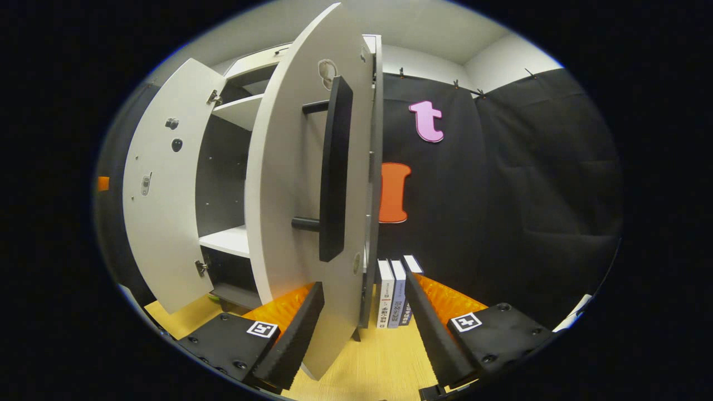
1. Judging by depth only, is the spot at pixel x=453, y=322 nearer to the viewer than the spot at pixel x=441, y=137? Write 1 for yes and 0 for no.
1
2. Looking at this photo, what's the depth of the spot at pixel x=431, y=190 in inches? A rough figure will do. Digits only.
30
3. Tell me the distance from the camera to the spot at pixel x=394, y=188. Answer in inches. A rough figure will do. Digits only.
29
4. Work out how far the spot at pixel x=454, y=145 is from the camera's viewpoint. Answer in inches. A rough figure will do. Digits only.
29
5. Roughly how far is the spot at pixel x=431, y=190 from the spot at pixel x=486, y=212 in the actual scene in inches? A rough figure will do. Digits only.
14
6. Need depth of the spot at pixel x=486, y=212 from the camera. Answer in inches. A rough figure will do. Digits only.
29
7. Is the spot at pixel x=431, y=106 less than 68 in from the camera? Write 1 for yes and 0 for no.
1
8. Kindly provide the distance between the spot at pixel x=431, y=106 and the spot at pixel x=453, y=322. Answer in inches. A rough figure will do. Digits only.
39
